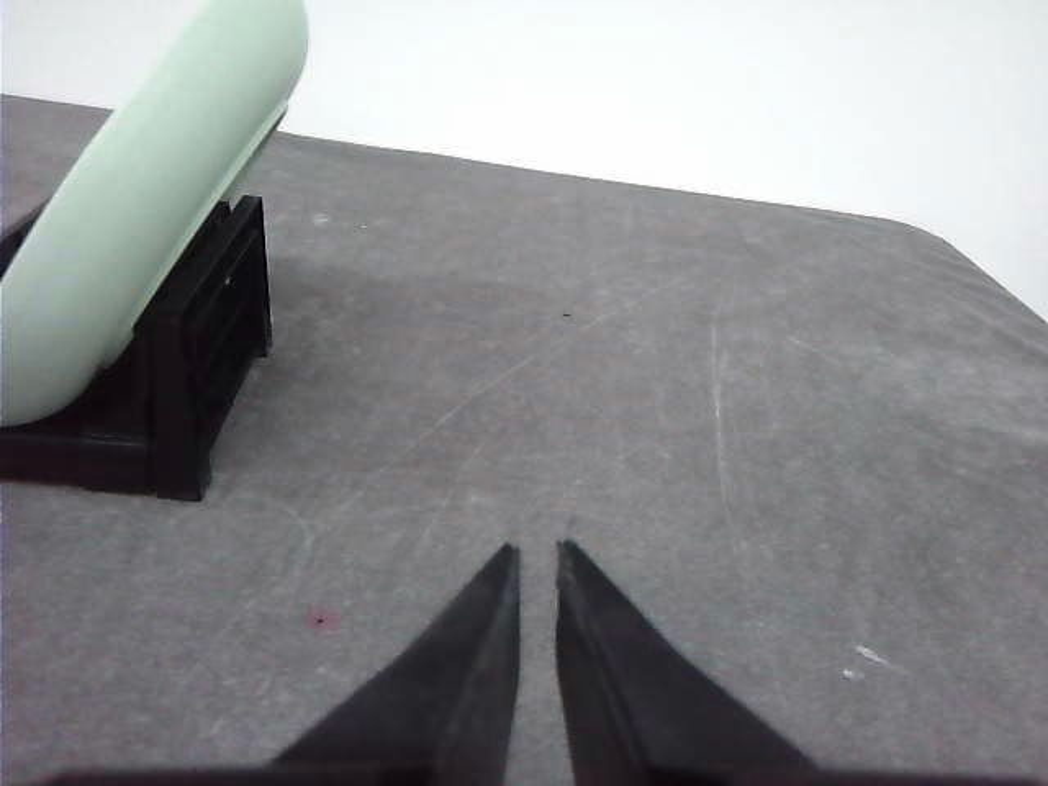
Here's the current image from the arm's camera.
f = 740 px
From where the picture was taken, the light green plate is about 204 millimetres away.
